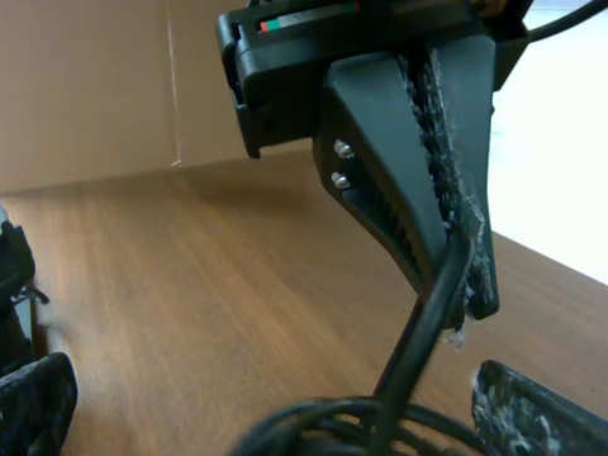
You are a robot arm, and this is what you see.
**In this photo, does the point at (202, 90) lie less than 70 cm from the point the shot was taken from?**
No.

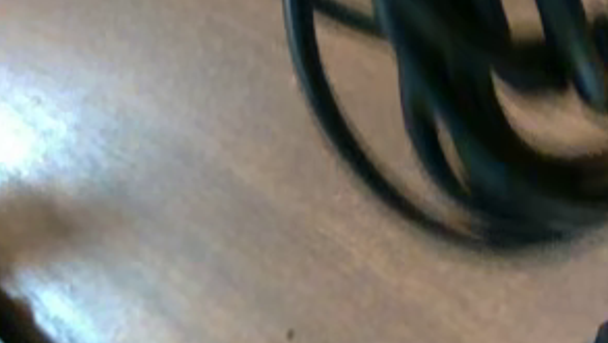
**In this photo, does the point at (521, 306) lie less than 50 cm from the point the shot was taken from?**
Yes.

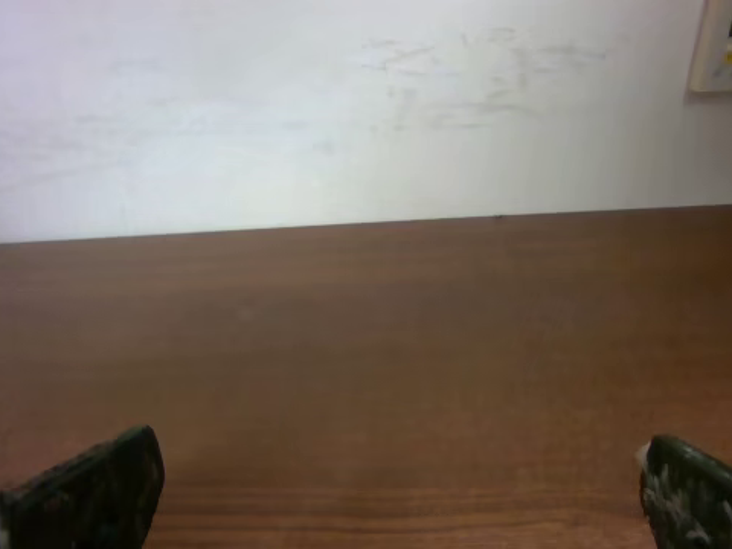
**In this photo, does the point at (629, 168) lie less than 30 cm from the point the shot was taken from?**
No.

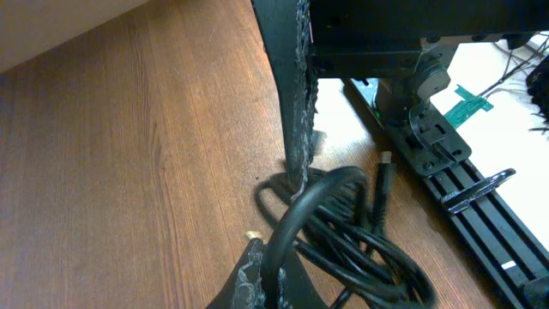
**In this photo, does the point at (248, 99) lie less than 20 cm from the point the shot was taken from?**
No.

